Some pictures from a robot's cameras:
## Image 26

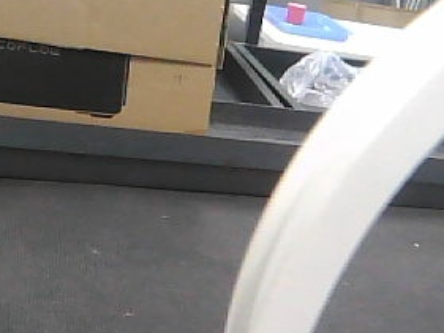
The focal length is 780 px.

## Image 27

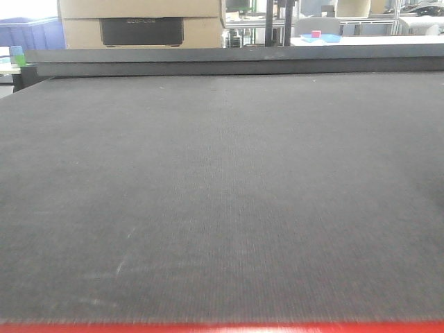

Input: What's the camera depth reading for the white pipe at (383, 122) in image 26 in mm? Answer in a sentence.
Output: I'd estimate 90 mm.
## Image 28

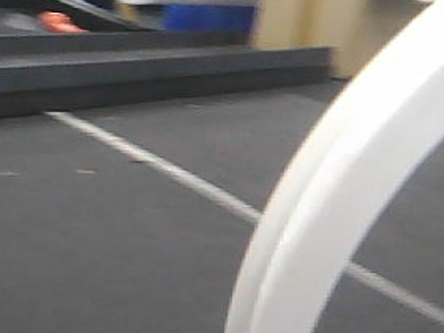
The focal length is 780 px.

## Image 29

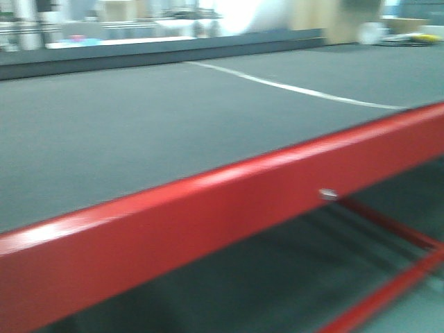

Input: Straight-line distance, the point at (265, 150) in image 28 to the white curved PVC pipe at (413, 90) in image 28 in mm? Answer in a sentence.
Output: I'd say 1141 mm.
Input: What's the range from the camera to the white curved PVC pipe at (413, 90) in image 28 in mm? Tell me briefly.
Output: Close to 96 mm.
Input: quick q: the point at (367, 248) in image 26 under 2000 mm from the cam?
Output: yes
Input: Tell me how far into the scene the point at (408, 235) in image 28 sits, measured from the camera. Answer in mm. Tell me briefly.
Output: 1024 mm.
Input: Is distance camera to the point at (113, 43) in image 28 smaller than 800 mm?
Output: no
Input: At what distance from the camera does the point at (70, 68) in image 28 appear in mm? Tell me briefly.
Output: Somewhere near 1212 mm.
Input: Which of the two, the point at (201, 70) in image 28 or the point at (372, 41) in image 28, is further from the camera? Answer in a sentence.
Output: The point at (372, 41) in image 28 is further.
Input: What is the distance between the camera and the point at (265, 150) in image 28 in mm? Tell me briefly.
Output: 1236 mm from the camera.
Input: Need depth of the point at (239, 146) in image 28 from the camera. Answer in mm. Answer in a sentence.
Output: It's about 1240 mm away.
